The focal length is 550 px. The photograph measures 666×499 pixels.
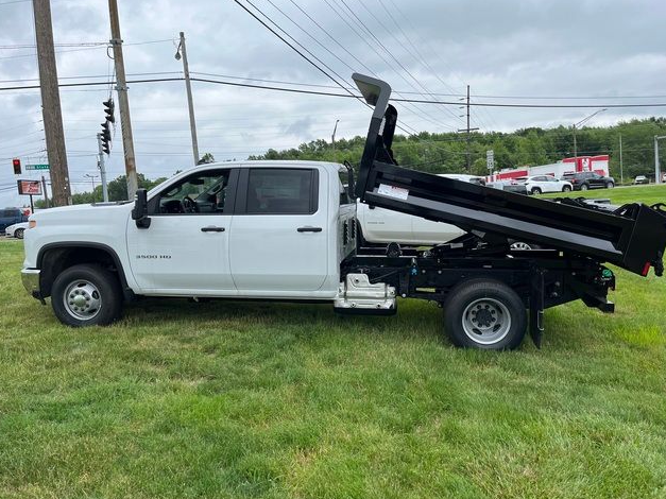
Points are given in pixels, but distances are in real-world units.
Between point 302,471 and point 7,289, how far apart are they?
8.01 m

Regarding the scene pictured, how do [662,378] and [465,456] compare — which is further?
[662,378]

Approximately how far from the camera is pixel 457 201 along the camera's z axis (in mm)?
5261

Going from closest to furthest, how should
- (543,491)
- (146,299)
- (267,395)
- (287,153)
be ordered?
(543,491) → (267,395) → (146,299) → (287,153)

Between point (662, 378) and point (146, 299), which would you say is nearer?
point (662, 378)

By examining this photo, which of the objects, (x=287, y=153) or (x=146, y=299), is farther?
(x=287, y=153)

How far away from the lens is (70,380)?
4690 millimetres

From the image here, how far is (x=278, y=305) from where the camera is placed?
7.45m

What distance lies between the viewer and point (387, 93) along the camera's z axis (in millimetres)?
5152

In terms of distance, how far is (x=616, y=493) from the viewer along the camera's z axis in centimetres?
296

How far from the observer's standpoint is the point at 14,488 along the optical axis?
3.11 metres

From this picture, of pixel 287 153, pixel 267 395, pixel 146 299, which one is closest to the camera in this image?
pixel 267 395

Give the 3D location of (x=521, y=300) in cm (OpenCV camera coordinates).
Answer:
(185, 51, 542)

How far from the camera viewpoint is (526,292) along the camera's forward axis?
18.6 feet

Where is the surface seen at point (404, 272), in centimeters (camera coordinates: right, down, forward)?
(75, 24, 583)

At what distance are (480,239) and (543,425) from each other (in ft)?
8.92

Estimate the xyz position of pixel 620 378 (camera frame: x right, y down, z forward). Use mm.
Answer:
(2450, 1098, 4681)

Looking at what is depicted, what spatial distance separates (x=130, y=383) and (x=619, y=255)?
4.41 meters

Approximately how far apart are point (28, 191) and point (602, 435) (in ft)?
197

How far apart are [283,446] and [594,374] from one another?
9.45ft

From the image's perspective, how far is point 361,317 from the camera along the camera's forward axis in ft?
22.3

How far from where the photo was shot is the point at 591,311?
7.18m

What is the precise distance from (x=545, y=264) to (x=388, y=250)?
1639mm
